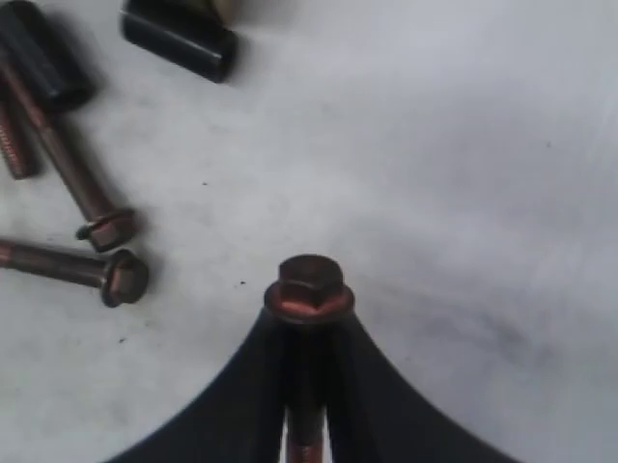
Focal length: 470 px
how far away is pixel (432, 299) from the camera in this shot 17.7 cm
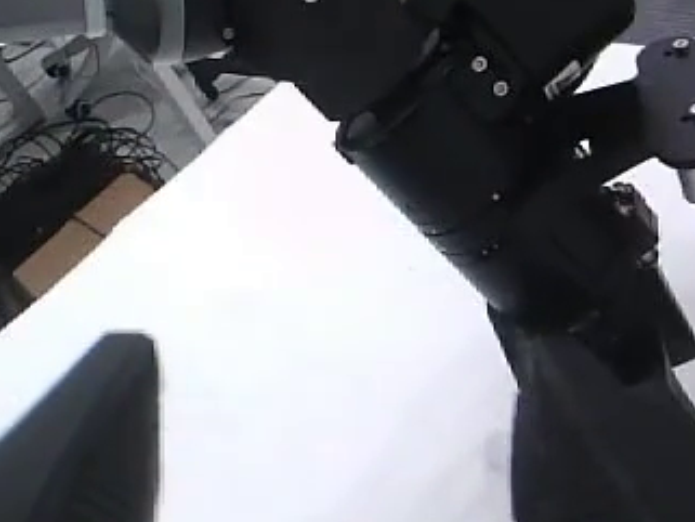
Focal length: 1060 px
how far away is pixel (438, 22) from the camera in this shot 33.3 cm
